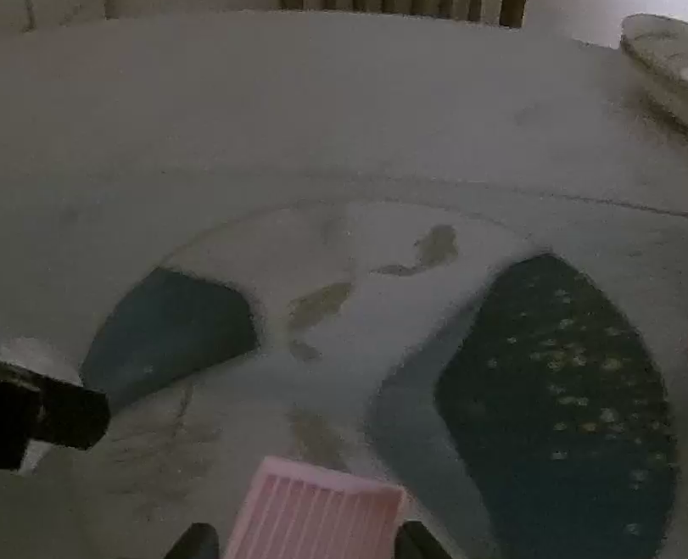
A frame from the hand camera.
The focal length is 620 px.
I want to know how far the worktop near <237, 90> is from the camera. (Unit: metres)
0.443 metres

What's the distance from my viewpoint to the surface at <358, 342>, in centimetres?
26.1 centimetres

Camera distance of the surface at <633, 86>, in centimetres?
49.1 centimetres

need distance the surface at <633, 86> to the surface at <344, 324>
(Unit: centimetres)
38.5 centimetres

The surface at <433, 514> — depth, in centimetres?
20.2 centimetres

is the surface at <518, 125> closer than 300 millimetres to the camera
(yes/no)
no

